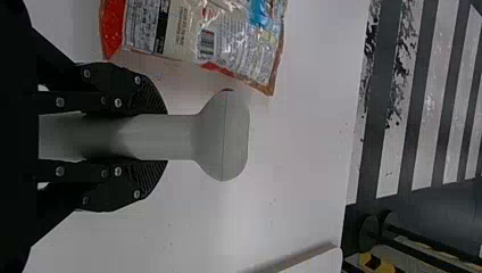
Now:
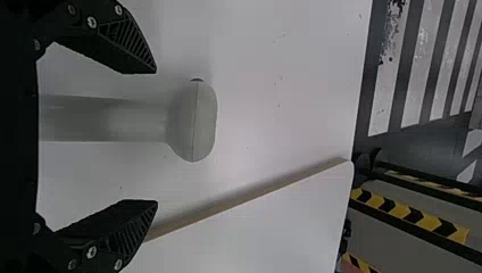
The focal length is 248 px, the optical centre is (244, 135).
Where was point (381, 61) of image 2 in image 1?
[387, 125]
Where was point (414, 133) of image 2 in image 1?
[426, 196]
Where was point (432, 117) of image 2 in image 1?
[445, 181]
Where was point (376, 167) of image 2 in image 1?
[386, 231]
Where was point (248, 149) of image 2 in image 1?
[243, 241]
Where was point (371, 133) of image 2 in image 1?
[379, 195]
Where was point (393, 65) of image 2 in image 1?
[400, 129]
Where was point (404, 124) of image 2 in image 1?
[414, 187]
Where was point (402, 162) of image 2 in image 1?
[415, 226]
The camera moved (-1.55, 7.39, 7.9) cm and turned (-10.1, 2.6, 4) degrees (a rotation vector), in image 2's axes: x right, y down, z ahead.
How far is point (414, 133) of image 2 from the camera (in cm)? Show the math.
In image 1: (426, 196)
Lens distortion: small
Corrected for the turn = (426, 196) rotated by (10.1, -2.6, -4) degrees = (408, 138)
Parallax in x = 408 - 414 = -6 px, too small to triangulate
Depth by eye ≈ 294.1 cm
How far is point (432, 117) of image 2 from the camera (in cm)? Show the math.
In image 1: (445, 181)
Lens distortion: small
Corrected for the turn = (445, 181) rotated by (10.1, -2.6, -4) degrees = (426, 123)
Parallax in x = 426 - 432 = -6 px, too small to triangulate
Depth by eye ≈ 325.5 cm
